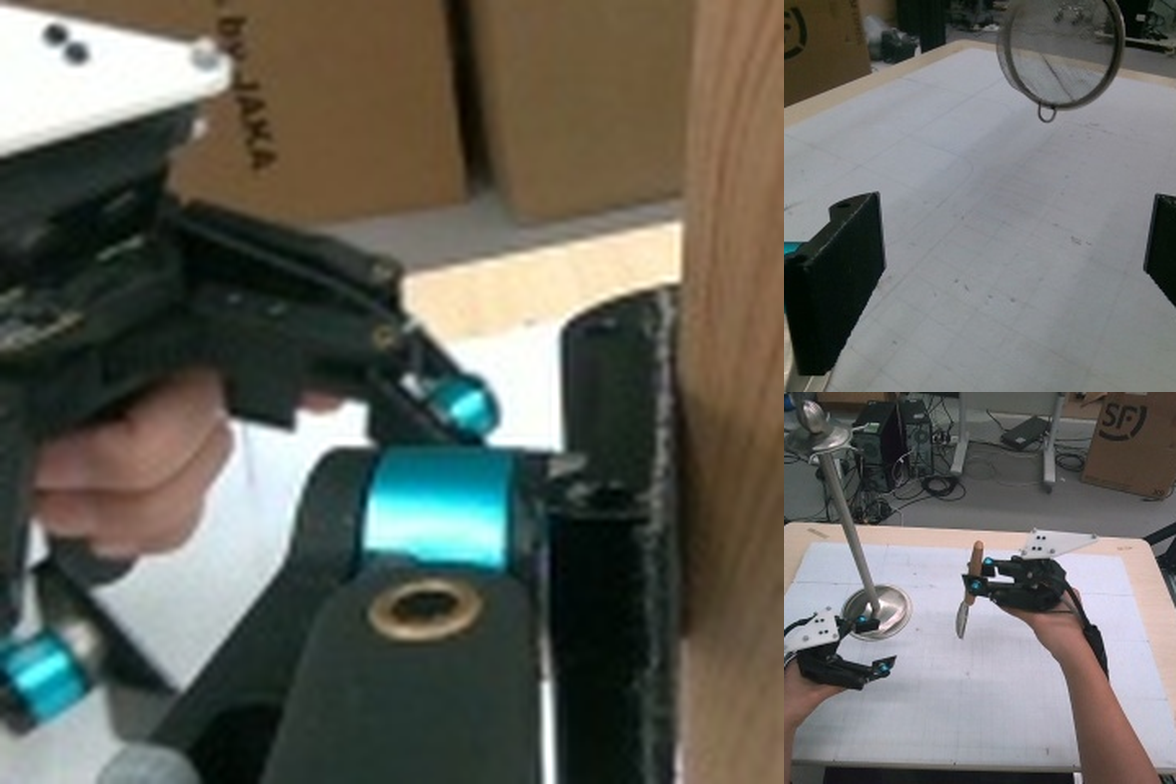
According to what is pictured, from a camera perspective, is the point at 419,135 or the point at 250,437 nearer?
the point at 250,437

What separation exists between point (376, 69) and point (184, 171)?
312mm

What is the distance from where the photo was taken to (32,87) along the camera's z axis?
267 millimetres

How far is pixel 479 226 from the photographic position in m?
2.003

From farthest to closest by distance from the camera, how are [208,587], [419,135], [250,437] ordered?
[419,135], [250,437], [208,587]

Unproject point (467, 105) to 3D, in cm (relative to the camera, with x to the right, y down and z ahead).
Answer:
(12.4, -45.5, 209.5)

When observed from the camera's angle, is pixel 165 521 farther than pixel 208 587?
No

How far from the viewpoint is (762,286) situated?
86 mm

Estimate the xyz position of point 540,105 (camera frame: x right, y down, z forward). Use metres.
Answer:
(0.216, -0.417, 1.896)

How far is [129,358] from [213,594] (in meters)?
0.180

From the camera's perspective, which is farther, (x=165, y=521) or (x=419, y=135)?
(x=419, y=135)

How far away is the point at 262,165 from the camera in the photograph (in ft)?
6.538

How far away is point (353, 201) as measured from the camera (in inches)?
80.59

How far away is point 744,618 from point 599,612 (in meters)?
0.025

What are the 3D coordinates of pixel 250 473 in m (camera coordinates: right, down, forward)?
(-0.051, 0.031, 0.528)

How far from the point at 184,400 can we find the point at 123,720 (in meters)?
0.095

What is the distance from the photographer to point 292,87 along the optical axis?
1.929 m

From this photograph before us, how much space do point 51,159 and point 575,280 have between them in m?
0.387

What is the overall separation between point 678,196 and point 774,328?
200.3 centimetres

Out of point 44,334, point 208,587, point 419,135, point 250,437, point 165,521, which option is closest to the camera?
point 44,334

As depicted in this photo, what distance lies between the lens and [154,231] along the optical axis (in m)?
0.314

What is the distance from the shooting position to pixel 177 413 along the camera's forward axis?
0.334 m

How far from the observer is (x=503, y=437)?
0.517 meters
